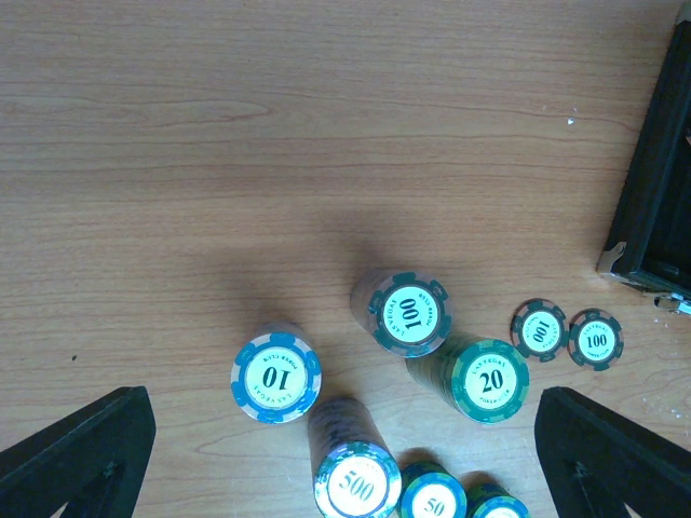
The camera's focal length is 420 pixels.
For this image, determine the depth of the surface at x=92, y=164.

245 mm

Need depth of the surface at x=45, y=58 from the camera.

245 mm

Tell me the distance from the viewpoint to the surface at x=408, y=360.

256 mm

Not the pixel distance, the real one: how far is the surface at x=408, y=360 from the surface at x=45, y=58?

279 mm

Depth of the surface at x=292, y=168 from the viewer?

259 mm

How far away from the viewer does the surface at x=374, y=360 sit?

260 mm

